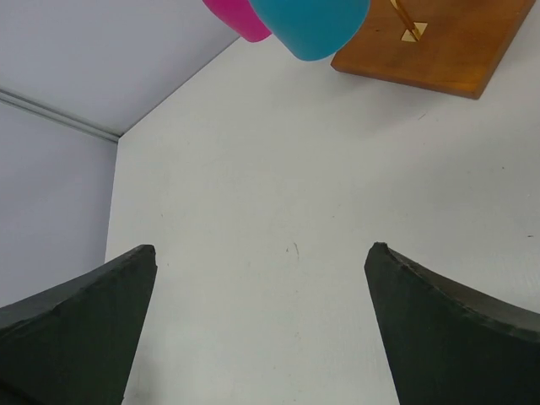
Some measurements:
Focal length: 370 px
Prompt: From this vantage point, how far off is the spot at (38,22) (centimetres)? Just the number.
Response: 73.1

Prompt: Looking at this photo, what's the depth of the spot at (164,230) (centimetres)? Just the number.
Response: 76.5

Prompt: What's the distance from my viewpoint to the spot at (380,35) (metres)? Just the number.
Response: 0.488

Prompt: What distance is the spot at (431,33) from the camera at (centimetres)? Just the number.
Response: 43.8

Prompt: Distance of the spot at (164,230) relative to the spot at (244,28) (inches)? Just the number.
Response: 19.5

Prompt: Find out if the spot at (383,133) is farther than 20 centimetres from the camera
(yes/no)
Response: Yes.

